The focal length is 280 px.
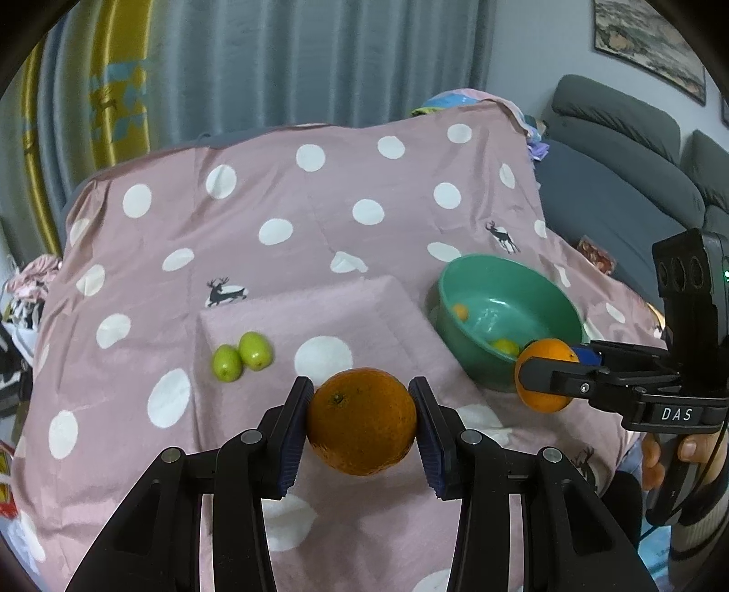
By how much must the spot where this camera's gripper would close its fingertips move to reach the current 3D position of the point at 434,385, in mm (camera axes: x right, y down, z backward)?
(77, 45, -154)

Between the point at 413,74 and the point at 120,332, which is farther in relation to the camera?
the point at 413,74

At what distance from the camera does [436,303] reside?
39.9cm

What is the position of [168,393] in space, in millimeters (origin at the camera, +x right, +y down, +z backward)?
(-208, 89, -240)

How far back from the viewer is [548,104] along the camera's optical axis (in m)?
0.809

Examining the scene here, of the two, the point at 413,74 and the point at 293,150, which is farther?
the point at 413,74

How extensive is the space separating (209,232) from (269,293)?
9.38 inches

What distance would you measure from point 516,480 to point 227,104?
1061 millimetres

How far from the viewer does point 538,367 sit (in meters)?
0.126

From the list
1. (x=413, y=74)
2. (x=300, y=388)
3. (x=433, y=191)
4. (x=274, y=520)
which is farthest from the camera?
(x=413, y=74)

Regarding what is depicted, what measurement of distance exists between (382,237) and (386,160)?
0.729ft

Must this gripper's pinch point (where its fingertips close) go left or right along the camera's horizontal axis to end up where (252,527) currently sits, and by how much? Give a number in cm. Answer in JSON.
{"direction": "left", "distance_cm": 2.3}

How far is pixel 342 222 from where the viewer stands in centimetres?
55.2

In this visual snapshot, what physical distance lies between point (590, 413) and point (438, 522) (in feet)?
0.871

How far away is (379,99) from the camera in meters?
0.891

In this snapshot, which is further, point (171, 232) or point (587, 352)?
point (171, 232)

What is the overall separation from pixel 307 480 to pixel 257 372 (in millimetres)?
138

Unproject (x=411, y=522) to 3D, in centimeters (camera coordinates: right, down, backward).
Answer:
(4.0, 17.0, -17.6)

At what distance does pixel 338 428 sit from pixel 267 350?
0.235 meters

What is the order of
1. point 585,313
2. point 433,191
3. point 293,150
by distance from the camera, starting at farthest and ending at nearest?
1. point 433,191
2. point 293,150
3. point 585,313

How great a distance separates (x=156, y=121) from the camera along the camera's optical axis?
1.846 ft

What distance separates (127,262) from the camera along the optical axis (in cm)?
40.3

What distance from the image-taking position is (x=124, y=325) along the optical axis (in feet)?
1.028

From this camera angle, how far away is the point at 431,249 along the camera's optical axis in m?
0.521

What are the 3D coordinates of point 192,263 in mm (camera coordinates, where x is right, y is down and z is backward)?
(-309, -86, -440)

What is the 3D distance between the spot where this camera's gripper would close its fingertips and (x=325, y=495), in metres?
0.154

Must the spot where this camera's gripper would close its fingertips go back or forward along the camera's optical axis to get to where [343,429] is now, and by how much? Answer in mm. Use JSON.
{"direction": "back", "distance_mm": 44}
